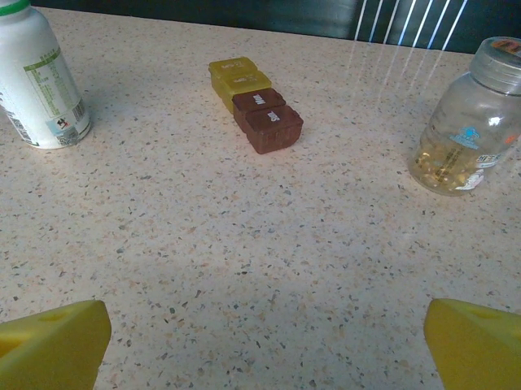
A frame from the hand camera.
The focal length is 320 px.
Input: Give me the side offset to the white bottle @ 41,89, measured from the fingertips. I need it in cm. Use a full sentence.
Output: The lateral shift required before the jaws line up with the white bottle @ 41,89 is 14.8 cm left.
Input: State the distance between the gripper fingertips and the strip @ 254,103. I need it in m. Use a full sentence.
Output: Measured at the fingertips, my distance to the strip @ 254,103 is 0.197 m.
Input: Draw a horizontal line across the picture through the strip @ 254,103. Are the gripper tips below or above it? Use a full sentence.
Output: The gripper tips appear below the strip @ 254,103 in the picture.
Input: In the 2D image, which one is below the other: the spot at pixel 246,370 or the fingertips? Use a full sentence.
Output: The spot at pixel 246,370 appears below the fingertips in the 2D image.
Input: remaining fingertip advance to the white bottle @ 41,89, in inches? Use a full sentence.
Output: Looking down the gripper's axis, the fingertips are behind the white bottle @ 41,89 by 5.9 in.
